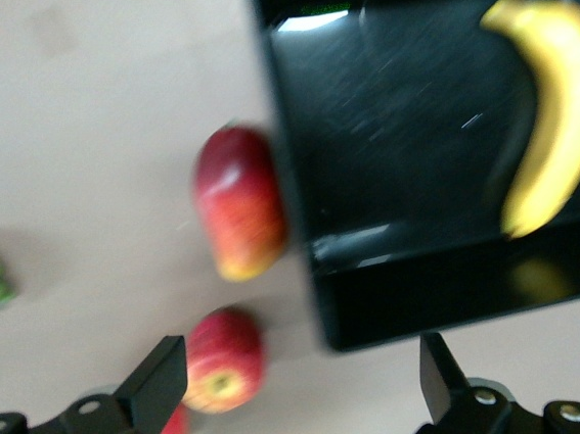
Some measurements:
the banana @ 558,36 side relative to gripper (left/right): right
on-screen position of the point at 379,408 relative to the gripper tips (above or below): below
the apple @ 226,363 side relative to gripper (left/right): left
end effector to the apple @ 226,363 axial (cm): 12.3
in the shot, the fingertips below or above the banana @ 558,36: below
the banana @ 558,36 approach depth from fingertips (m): 0.145
